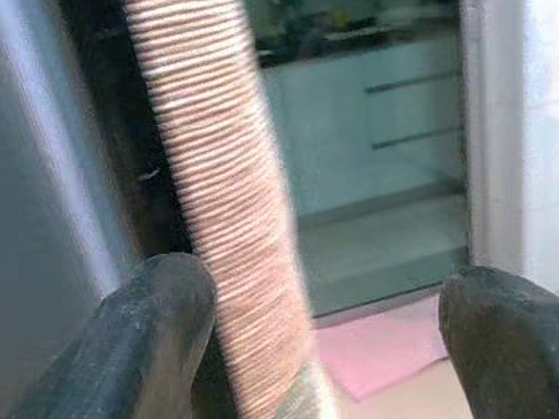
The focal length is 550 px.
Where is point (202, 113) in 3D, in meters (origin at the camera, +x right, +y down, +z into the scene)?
(-0.014, -0.017, 0.100)

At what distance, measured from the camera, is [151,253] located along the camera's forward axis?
10.9cm

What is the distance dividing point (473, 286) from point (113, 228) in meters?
0.068

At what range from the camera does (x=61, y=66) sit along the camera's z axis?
0.095 meters

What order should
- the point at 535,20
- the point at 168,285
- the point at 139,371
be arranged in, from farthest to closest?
the point at 535,20
the point at 168,285
the point at 139,371

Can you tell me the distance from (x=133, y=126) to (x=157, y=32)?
0.056ft

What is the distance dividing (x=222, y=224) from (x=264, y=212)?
11 mm

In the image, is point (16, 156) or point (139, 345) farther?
point (16, 156)

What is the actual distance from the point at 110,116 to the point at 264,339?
57 millimetres

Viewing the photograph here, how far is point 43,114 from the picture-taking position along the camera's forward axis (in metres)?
0.096

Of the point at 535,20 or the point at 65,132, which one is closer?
the point at 65,132

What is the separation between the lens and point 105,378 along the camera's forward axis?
2.41 inches

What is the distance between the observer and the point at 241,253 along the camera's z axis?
0.366 feet

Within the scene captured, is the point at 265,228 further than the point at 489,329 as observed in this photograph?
Yes

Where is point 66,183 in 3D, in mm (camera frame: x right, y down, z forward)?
(-39, -5, 101)

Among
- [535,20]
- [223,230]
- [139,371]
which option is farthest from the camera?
[535,20]

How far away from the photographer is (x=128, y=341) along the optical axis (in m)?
0.066

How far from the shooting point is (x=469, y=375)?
3.57 inches

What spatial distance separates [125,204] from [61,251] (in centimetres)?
1.7

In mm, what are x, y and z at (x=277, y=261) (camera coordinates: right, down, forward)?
(0, 11, 120)

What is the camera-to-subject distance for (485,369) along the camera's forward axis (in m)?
0.083

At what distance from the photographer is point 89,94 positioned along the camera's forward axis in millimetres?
97

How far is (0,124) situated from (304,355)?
85mm
